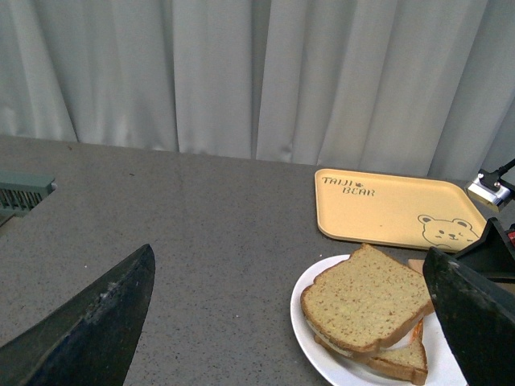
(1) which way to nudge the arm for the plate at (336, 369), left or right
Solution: right
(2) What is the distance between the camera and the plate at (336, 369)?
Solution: about 322 millimeters
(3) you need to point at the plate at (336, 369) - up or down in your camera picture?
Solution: down
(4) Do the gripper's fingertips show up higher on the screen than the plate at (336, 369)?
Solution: yes
